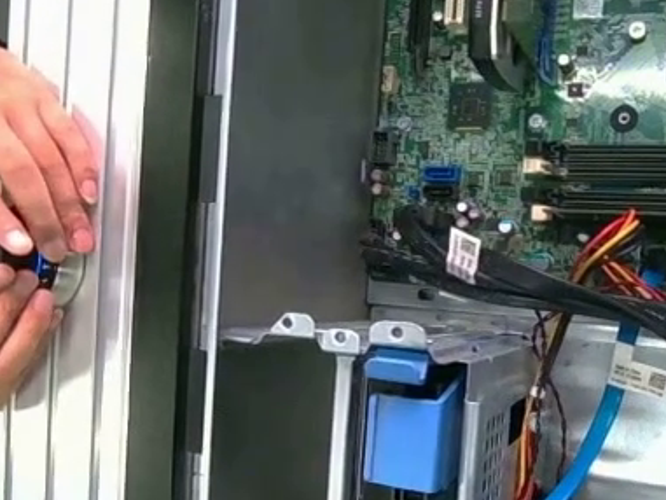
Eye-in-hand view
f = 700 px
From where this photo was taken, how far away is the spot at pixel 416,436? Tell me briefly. Estimated at 191 mm.
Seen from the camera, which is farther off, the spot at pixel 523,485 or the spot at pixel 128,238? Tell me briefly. The spot at pixel 128,238, by depth.
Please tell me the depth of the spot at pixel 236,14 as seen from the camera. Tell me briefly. 217 mm.
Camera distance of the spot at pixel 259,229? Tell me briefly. Looks like 242 mm.
